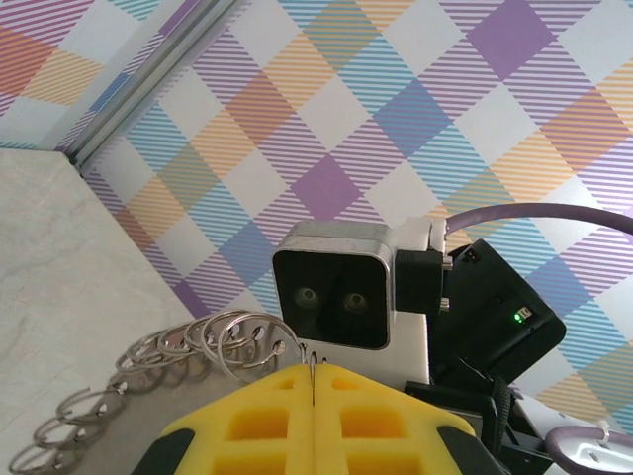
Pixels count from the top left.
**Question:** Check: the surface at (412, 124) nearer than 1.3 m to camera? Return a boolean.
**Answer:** true

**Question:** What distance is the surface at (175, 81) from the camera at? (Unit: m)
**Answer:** 0.665 m

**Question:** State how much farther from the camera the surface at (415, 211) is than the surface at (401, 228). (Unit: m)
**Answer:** 0.485 m

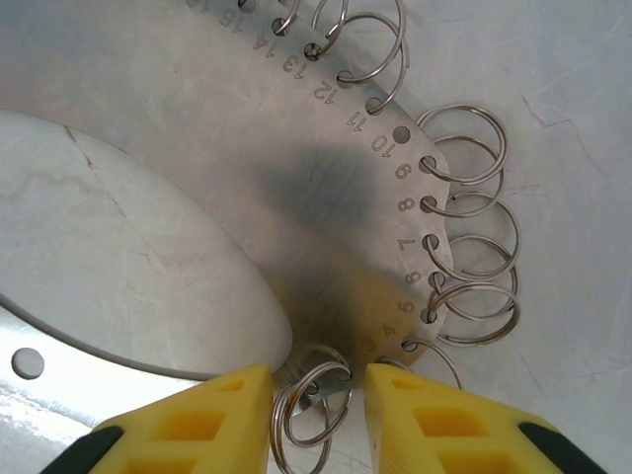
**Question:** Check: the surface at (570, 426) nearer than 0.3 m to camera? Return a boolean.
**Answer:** true

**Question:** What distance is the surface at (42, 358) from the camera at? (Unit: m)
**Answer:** 0.102 m

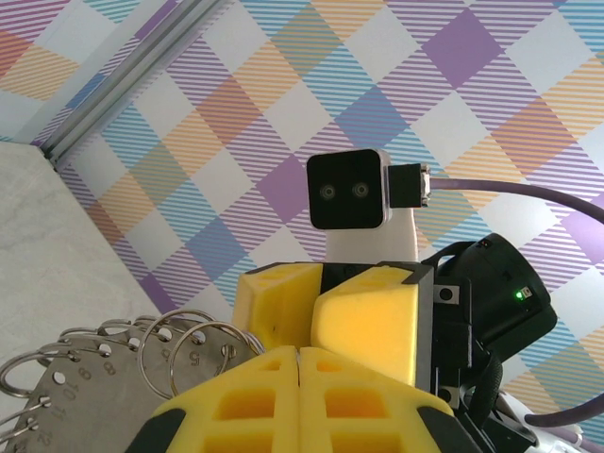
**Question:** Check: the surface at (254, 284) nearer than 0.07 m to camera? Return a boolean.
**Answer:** false

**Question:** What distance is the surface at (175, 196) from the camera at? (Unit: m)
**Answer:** 0.687 m

